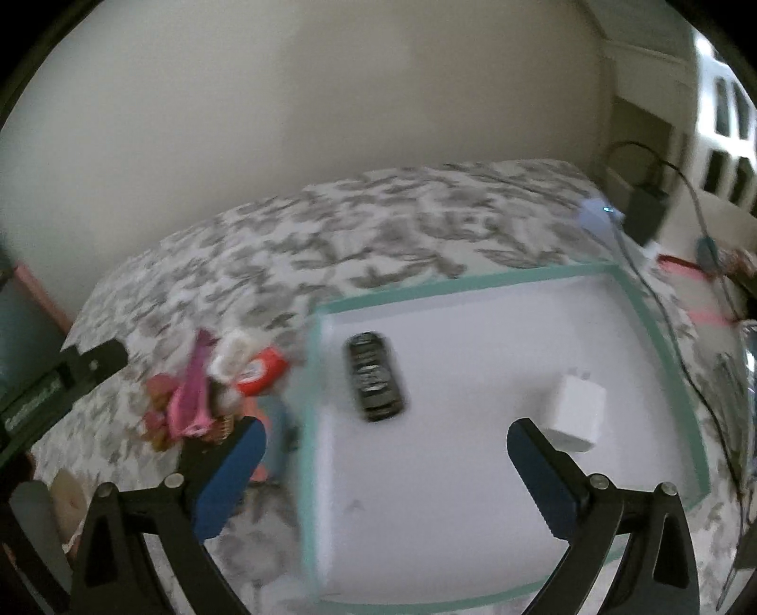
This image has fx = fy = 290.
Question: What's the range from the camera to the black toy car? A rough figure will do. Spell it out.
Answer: twenty centimetres

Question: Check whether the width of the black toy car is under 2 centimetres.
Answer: no

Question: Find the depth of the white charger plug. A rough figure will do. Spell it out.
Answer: fifteen centimetres

